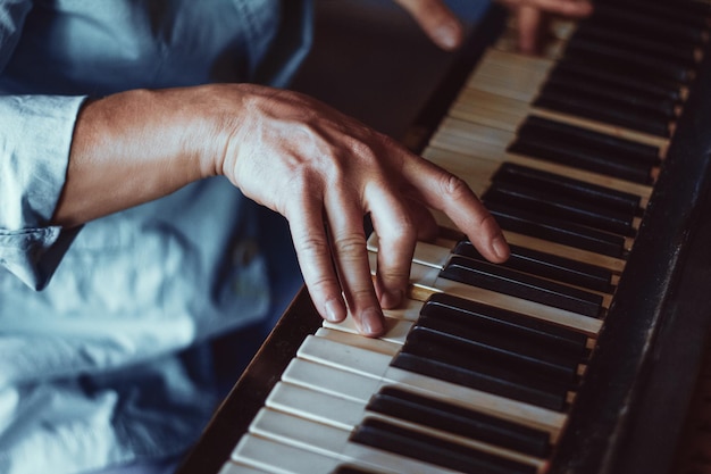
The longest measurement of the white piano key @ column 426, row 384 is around 5.5 inches.
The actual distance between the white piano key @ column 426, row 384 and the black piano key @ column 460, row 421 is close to 1.2 inches.
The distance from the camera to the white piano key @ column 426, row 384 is 27.9 inches.
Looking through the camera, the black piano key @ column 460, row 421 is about 27.1 inches away.
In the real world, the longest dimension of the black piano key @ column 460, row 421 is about 3.6 inches.
